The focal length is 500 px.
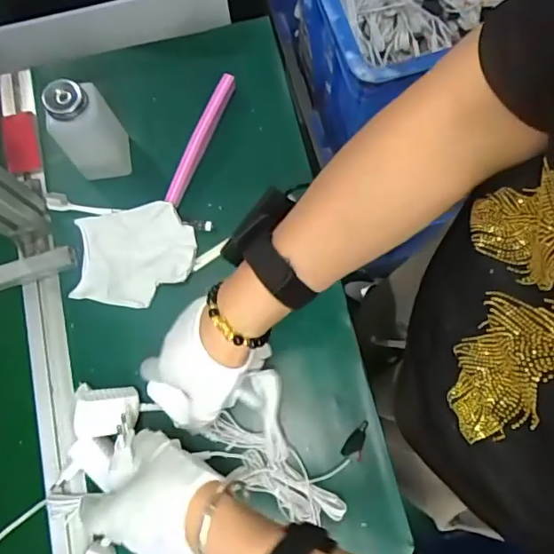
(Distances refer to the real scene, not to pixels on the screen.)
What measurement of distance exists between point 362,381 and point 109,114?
0.373 meters

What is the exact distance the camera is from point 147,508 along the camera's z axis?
14.36 inches

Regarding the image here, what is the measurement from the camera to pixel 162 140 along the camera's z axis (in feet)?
1.945

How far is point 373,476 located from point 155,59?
20.77 inches

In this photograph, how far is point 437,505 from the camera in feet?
1.660

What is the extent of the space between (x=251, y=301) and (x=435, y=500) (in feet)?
1.029

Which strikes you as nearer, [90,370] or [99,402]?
[99,402]

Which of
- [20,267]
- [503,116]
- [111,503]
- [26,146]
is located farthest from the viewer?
[26,146]

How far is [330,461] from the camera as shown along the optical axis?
48.6 cm

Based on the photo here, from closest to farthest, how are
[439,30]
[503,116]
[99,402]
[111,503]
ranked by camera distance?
1. [503,116]
2. [111,503]
3. [99,402]
4. [439,30]

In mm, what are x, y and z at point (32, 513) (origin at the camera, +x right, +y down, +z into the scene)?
(-236, 229, 478)

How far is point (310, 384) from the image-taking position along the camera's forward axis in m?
0.506

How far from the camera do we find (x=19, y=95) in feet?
1.995

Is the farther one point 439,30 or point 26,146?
point 439,30

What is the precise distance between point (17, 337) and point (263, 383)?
0.294m

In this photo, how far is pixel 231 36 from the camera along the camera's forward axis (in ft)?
1.984

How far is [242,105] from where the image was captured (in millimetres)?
582

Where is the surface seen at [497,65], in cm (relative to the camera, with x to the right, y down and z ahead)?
(11.7, -11.2, 26.2)

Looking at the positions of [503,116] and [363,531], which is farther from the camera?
[363,531]

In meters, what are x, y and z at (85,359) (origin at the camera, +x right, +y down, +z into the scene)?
(-0.203, 0.087, 0.526)

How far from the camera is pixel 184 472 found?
14.18 inches

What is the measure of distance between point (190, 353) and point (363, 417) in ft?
0.695

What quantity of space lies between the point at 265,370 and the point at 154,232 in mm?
191
